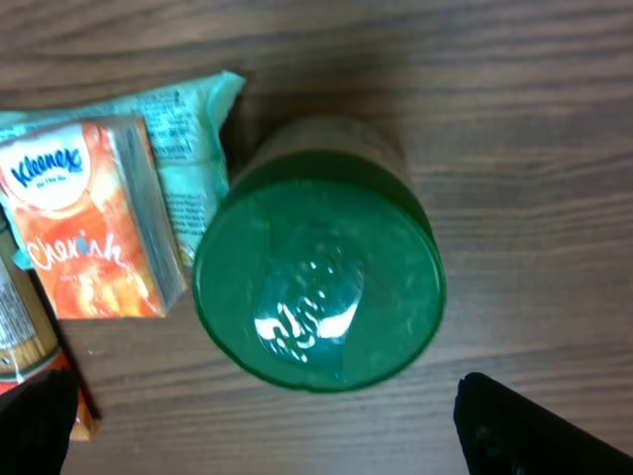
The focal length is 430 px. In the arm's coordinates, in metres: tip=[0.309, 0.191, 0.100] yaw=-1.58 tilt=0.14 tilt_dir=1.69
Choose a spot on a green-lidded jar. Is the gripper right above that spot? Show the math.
Green-lidded jar: at (314, 269)
Where the gripper would land: (279, 329)
Gap right in the image: about 0.009 m
Gap up in the image: about 0.019 m
Image right, in the arm's axes = (cos(yaw), sin(yaw)) = (cos(-1.58), sin(-1.58)) = (-0.009, -1.000)
Image up, in the arm's axes = (-sin(yaw), cos(yaw)) = (1.000, -0.009)
Move = gap right * image right + gap up * image up = 0.009 * (-0.009, -1.000) + 0.019 * (1.000, -0.009) = (0.019, -0.009) m
Goal = tip + move = (0.309, 0.191) + (0.019, -0.009) = (0.328, 0.182) m
Length of the move = sqrt(0.019^2 + (-0.009)^2) = 0.021 m
Lined up (within 0.02 m)? 0.021 >= 0.02, so no
